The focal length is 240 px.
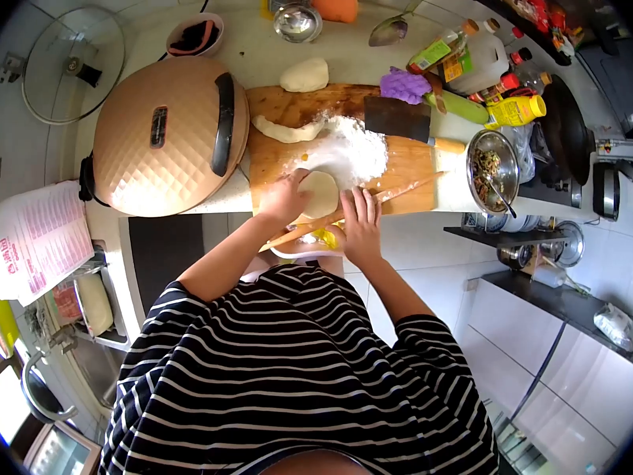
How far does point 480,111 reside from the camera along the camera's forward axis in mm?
451

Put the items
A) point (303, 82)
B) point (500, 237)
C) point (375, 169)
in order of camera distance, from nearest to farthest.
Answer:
point (303, 82)
point (375, 169)
point (500, 237)

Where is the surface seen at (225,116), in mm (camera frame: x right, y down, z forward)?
(-141, -187, 323)

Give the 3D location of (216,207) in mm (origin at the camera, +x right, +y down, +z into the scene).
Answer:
(-211, -63, 483)

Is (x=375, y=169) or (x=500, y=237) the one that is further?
(x=500, y=237)

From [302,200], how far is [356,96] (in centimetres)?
26.1

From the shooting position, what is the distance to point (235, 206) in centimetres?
49.4

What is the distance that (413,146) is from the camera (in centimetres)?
49.0

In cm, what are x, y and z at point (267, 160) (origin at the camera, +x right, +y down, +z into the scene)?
(-9.7, -15.5, 46.4)

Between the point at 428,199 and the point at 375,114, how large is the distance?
0.762 ft

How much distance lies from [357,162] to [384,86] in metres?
0.189

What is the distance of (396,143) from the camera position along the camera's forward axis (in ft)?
1.585

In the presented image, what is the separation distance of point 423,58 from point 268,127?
37.9 centimetres

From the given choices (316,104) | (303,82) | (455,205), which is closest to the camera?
(303,82)

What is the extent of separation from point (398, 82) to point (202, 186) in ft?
1.515

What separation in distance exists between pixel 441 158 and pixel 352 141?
0.242 meters

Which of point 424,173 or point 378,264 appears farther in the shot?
point 424,173

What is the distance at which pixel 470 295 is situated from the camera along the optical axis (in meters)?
1.438

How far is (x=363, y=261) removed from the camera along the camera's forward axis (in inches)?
17.64

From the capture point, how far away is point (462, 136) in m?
0.530

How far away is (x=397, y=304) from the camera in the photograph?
39.7 centimetres

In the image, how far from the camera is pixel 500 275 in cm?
129.0

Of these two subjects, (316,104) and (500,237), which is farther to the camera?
(500,237)
